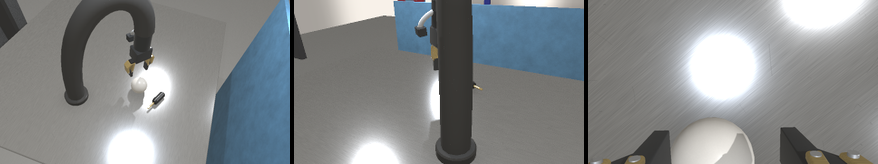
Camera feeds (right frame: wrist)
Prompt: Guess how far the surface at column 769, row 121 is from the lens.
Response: It's roughly 21.2 centimetres from the lens.

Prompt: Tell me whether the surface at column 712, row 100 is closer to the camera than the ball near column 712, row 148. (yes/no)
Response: no

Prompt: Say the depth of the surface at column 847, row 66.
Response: Estimated at 20.7 centimetres.

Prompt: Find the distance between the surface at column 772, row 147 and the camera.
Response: 21.6 centimetres or so.

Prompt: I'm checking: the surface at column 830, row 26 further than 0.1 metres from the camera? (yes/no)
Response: yes

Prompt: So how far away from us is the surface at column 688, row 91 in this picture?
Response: 20.5 centimetres, roughly.

